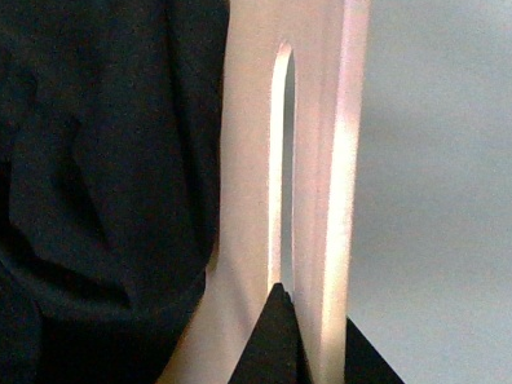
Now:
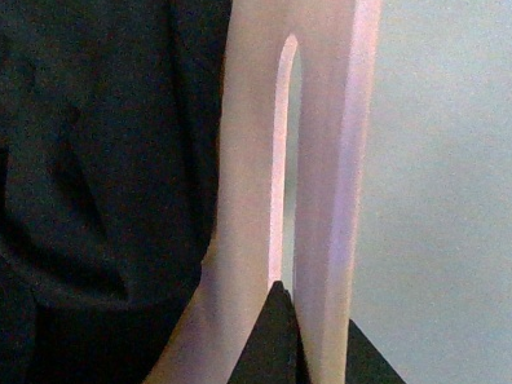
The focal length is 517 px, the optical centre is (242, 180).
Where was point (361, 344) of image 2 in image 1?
on the gripper
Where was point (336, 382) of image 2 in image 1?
on the gripper
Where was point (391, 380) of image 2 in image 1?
on the gripper
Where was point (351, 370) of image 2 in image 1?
on the gripper
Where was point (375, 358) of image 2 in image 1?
on the gripper
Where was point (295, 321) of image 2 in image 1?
on the gripper
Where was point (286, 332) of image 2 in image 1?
on the gripper
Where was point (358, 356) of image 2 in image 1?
on the gripper
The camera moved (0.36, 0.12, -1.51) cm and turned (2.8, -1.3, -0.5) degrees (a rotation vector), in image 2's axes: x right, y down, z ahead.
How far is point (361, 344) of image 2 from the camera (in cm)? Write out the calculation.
Match in image 1: it moves with the camera, so can't triangulate
Depth by eye ≈ 7.6 cm
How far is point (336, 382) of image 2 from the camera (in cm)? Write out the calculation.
Match in image 1: it moves with the camera, so can't triangulate
Depth by eye ≈ 7.1 cm
